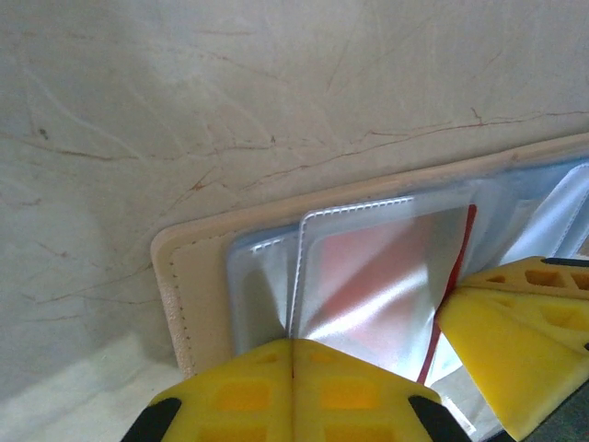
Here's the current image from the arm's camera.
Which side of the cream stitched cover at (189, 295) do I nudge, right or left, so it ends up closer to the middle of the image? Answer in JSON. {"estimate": "left"}
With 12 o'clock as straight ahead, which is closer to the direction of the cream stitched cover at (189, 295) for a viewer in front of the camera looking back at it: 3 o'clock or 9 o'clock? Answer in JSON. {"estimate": "3 o'clock"}
